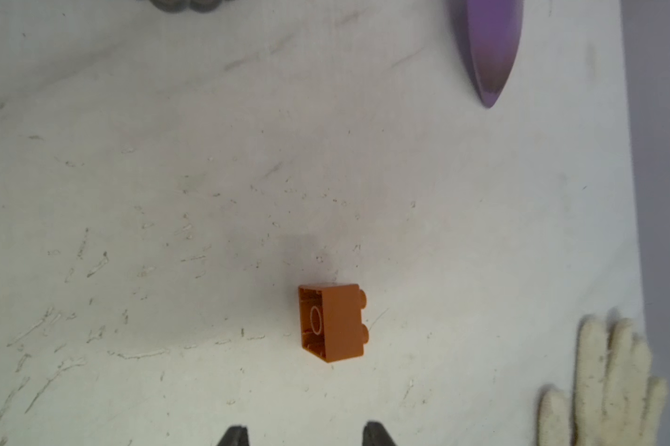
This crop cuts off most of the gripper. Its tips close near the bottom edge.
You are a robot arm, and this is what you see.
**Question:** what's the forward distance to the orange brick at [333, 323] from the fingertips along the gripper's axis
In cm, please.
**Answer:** 5.4 cm

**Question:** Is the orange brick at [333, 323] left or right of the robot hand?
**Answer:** right

